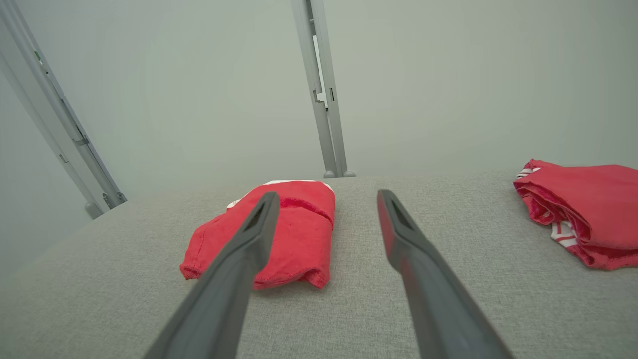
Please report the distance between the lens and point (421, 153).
72.6 cm.
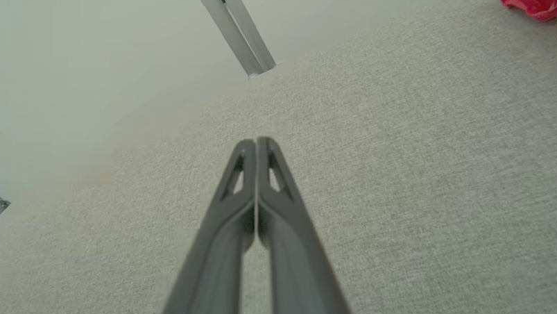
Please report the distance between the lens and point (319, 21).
72.0 cm.
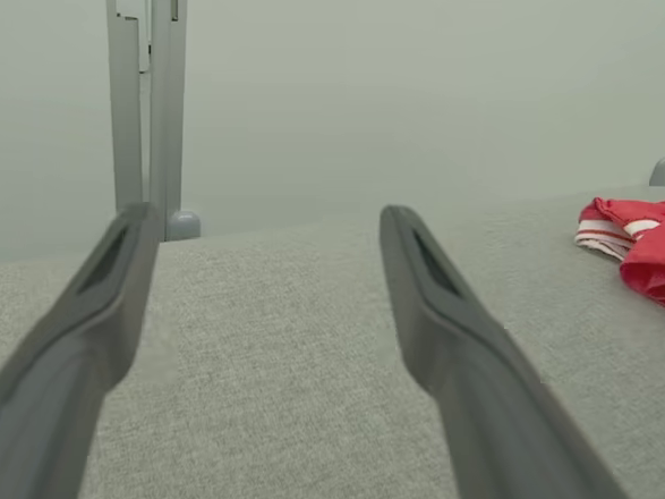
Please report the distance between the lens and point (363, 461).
21.5 cm.
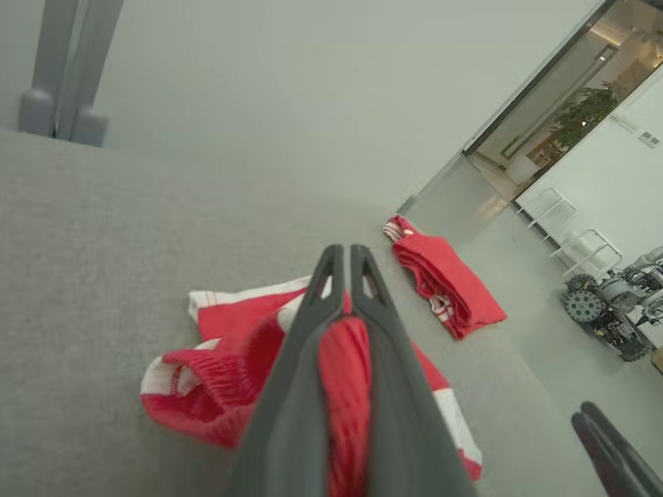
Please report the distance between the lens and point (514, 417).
38.2 cm.
